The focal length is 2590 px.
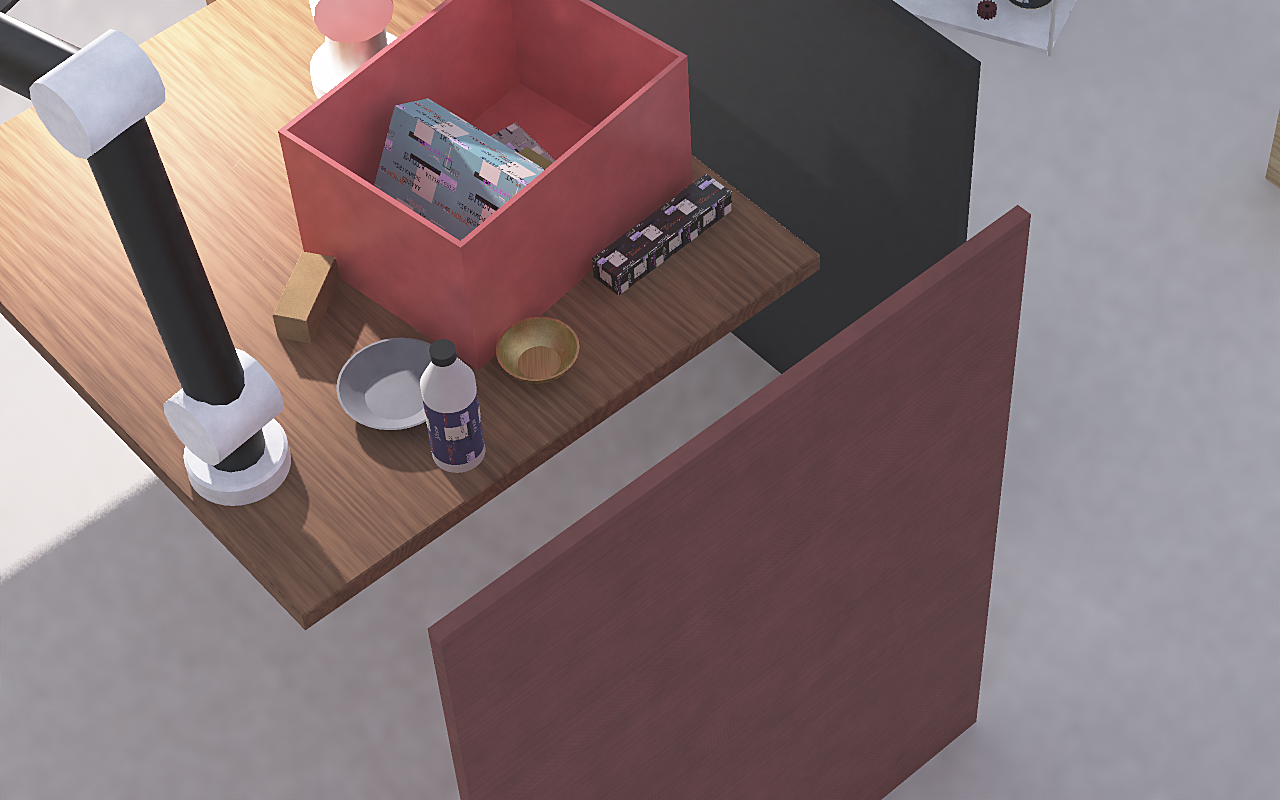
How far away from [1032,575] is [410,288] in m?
1.150

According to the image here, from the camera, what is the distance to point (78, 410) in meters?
4.050

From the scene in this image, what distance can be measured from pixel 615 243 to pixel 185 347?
599mm

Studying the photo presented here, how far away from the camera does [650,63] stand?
125.18 inches

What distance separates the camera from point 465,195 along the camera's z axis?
123.12 inches

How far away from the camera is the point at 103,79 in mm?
2601

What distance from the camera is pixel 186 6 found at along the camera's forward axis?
462.6 cm

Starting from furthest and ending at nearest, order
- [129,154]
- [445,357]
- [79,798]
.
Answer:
[79,798], [445,357], [129,154]

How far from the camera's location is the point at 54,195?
3333 mm

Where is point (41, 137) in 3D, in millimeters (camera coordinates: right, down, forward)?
(-786, -345, 3401)

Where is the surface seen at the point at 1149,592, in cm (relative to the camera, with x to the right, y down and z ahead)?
(73.8, 27.9, 374.7)

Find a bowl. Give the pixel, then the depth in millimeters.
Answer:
(537, 349), 3129 millimeters

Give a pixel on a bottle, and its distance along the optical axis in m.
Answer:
(452, 410), 2.932 m

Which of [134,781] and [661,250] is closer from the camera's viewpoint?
[661,250]

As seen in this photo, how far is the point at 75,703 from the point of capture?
3708mm

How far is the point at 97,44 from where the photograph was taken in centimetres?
262.7

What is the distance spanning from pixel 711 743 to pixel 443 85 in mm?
900

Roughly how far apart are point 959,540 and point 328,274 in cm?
84.5

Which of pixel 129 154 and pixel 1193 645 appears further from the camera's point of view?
pixel 1193 645
